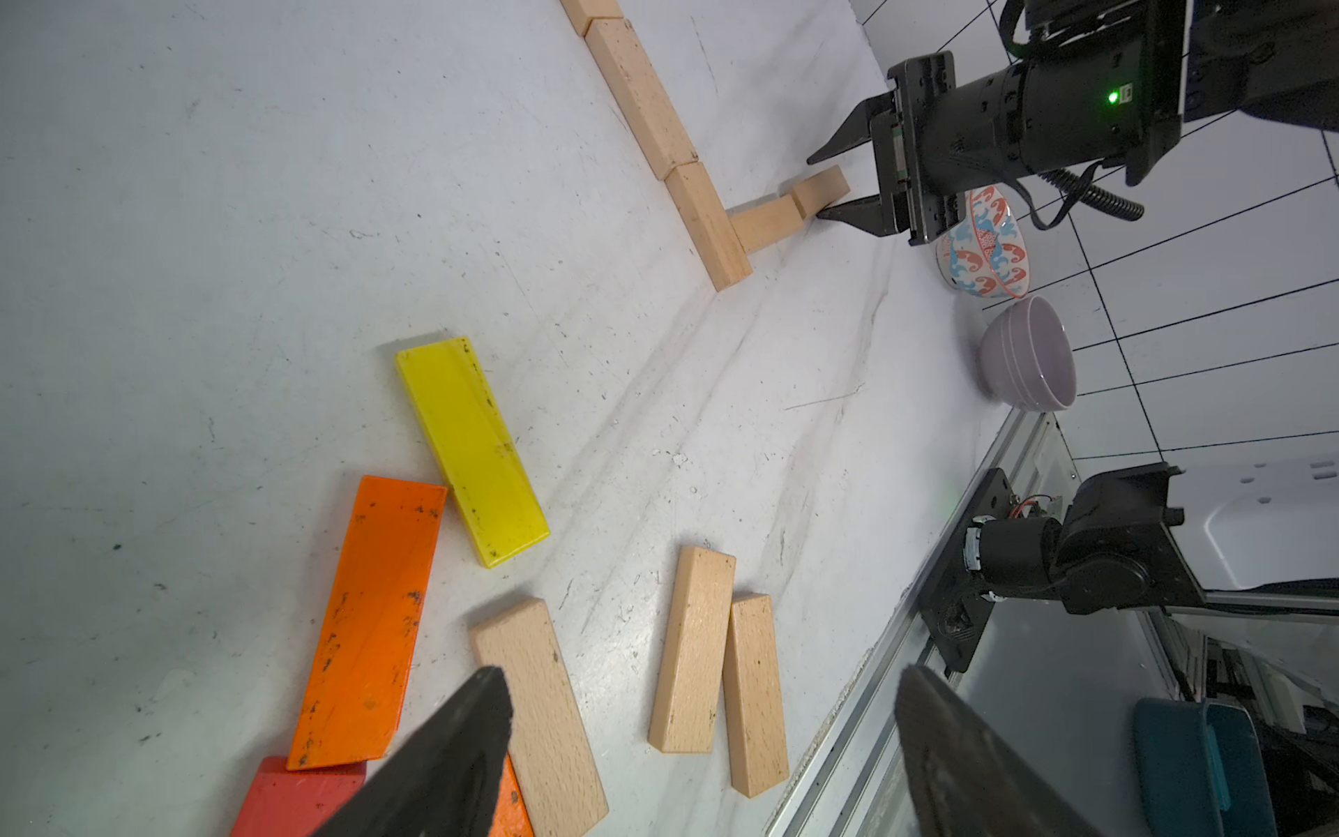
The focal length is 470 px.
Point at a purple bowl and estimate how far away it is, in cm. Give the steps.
Position in the image: (1029, 354)
Opposite edges: (1014, 303), (1034, 411)
Span in pixels = √((1034 − 1014)² + (411 − 303)²) = 110 px
Actual span ≈ 10.4 cm
Distance = focal length × actual span ÷ span in pixels = 470 × 10.4 ÷ 110 = 44.4 cm
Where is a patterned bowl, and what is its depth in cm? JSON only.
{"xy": [985, 246], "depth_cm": 48.9}
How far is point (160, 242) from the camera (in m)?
0.16
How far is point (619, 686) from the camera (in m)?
0.23
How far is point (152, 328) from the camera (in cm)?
15.7
